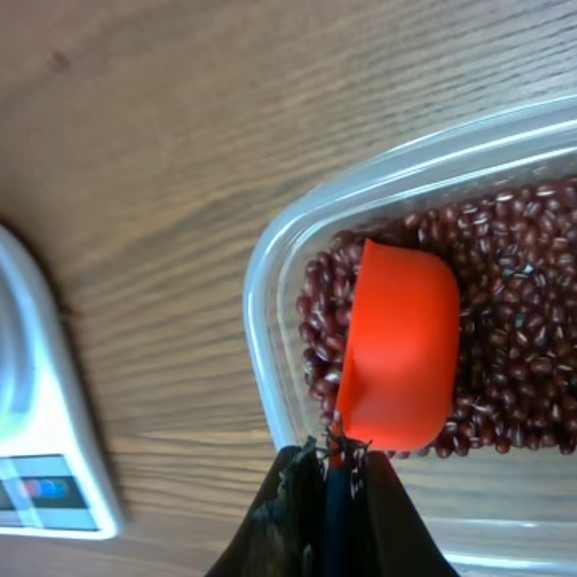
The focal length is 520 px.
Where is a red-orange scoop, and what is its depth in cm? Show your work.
Pixel: (403, 337)
Endpoints: (348, 341), (456, 357)
Span in pixels = √((456 - 348)² + (357 - 341)²) = 109 px
Physical span ≈ 3.2 cm
Depth = focal length · physical span / span in pixels = 520 · 3.2 / 109 = 15.3 cm
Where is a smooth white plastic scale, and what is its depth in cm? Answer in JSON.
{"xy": [21, 472], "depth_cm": 33.0}
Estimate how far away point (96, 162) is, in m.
0.281
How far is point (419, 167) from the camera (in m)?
0.137
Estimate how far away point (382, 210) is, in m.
0.164
